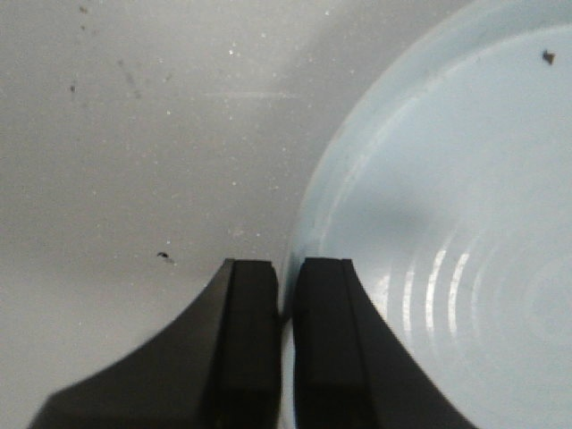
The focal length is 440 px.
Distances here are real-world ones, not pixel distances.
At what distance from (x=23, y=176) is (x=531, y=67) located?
0.485ft

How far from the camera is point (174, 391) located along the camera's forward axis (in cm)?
6.2

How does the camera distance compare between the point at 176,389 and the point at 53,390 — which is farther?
the point at 53,390

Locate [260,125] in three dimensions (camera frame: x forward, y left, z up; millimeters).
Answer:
(128, 8, 20)

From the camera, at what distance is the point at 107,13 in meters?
0.121

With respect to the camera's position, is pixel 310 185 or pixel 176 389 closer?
pixel 176 389

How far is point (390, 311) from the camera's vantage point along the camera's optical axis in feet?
0.449

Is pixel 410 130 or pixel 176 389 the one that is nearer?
pixel 176 389

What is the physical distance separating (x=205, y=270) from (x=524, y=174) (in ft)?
0.324

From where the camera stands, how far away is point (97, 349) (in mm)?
138

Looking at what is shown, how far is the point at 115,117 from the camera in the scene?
0.412 feet

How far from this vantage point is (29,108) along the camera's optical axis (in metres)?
0.125

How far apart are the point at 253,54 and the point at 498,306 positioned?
10.5cm

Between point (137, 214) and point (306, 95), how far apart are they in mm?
61

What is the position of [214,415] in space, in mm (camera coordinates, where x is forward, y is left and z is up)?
(69, 11, -34)

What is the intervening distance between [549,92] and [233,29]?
0.091m

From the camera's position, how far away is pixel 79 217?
5.14 inches

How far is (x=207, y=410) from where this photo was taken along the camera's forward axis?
6.3 cm

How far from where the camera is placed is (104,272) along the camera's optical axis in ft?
0.440

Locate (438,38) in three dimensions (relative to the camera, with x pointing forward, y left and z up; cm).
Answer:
(12.3, -4.2, 4.4)
